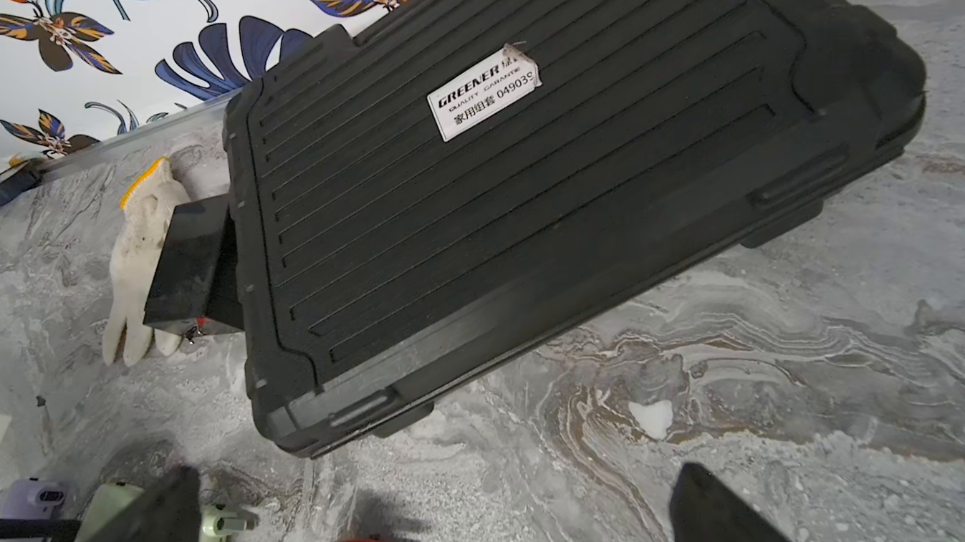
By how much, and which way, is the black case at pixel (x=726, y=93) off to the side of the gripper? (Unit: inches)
5.3in right
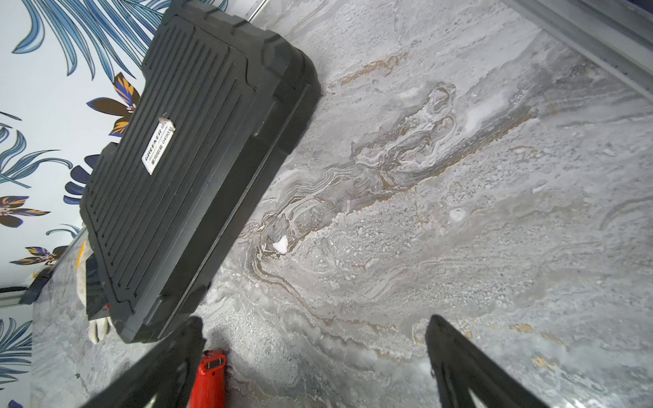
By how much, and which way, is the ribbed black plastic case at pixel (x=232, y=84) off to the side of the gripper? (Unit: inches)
3.4in left
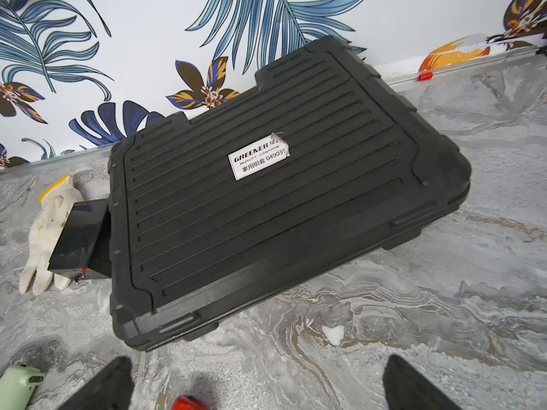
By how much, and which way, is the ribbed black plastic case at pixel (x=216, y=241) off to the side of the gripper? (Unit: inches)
1.8in left
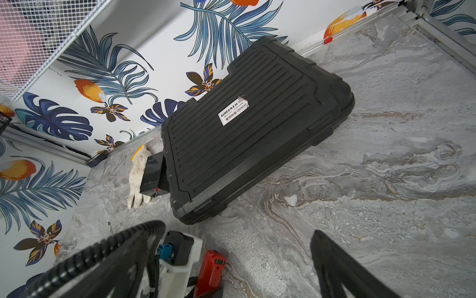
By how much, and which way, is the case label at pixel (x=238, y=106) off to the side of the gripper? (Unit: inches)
0.5in right
